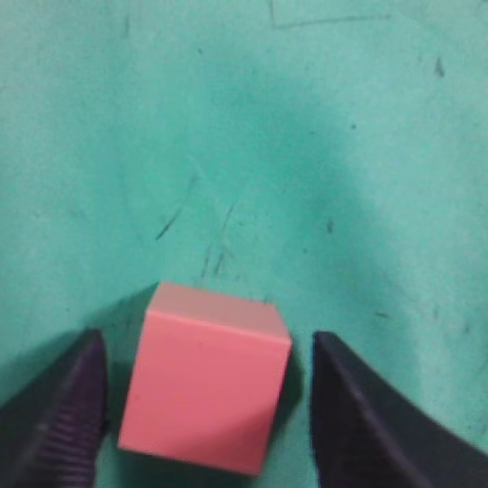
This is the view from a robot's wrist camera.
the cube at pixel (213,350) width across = 3 cm
